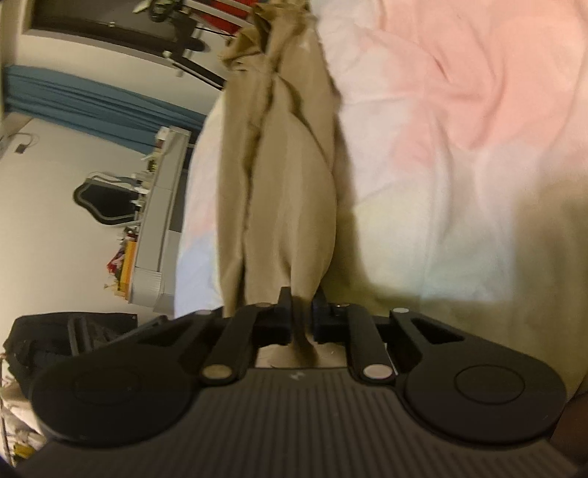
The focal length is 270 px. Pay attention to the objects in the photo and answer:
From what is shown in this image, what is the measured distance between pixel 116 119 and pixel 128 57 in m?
0.512

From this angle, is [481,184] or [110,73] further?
[110,73]

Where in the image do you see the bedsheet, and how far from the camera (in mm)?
[460, 128], 123 mm

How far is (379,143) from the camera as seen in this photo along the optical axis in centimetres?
17.3

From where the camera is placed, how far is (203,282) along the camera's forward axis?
45.4cm

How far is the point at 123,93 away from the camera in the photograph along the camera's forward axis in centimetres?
149.6

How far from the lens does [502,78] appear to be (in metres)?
0.097

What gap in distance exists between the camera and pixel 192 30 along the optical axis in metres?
1.263

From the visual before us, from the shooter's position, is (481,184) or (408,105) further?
(408,105)

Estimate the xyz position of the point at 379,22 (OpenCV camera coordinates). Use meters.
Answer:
(0.084, -0.212, 0.197)

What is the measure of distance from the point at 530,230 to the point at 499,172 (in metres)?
0.033

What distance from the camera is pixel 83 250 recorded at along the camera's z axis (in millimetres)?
1382

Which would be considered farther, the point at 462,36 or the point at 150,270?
the point at 150,270

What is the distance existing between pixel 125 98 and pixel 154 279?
1.358 meters

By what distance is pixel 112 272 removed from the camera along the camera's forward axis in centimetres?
142.4

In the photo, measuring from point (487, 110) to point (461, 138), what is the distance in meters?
0.023

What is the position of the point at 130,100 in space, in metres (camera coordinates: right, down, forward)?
(-1.198, -0.992, 1.544)

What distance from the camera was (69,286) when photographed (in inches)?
48.86
